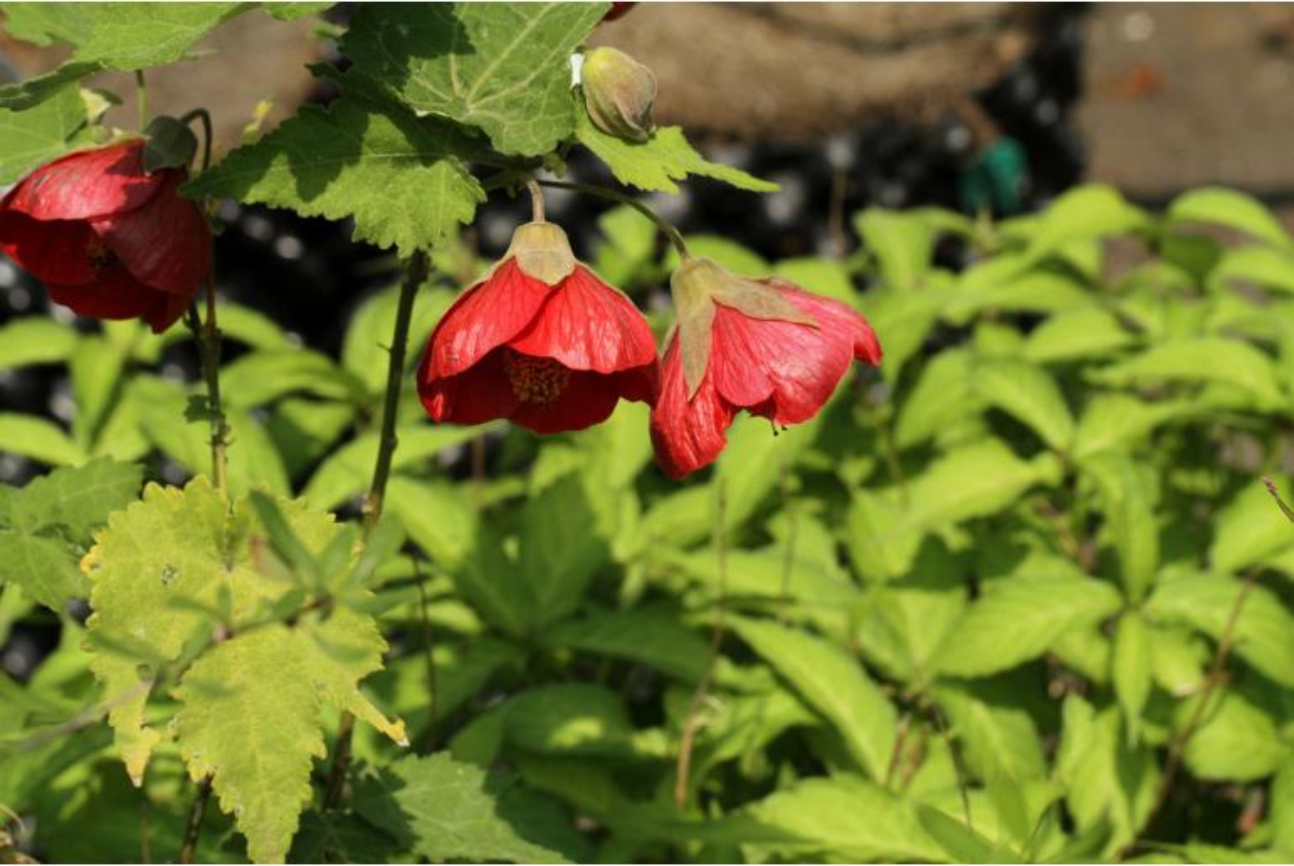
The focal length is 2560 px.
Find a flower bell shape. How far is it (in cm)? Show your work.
Location: (538, 343)
Opposite edges: (419, 367), (646, 323)
Size in pixels = √((646 − 419)² + (367 − 323)²) = 231 px
Real size ≈ 4.7 cm
Depth = focal length × real size / size in pixels = 2560 × 4.7 / 231 = 52.1 cm
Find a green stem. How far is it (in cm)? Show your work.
Location: (378, 488)
Opposite edges: (333, 806), (419, 251)
Size in pixels = √((419 − 333)² + (806 − 251)²) = 562 px
Real size ≈ 12.3 cm
Depth = focal length × real size / size in pixels = 2560 × 12.3 / 562 = 56.0 cm
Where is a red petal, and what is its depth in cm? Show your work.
Location: (785, 357)
Opposite edges: (715, 377), (874, 335)
Size in pixels = √((874 − 715)² + (377 − 335)²) = 164 px
Real size ≈ 3.4 cm
Depth = focal length × real size / size in pixels = 2560 × 3.4 / 164 = 53.1 cm
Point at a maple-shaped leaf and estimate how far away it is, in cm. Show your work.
Location: (358, 172)
Opposite edges: (194, 179), (479, 185)
Size in pixels = √((479 − 194)² + (185 − 179)²) = 285 px
Real size ≈ 5.8 cm
Depth = focal length × real size / size in pixels = 2560 × 5.8 / 285 = 52.1 cm
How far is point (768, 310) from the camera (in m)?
0.538
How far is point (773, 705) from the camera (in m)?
0.703
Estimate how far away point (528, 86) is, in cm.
53.0
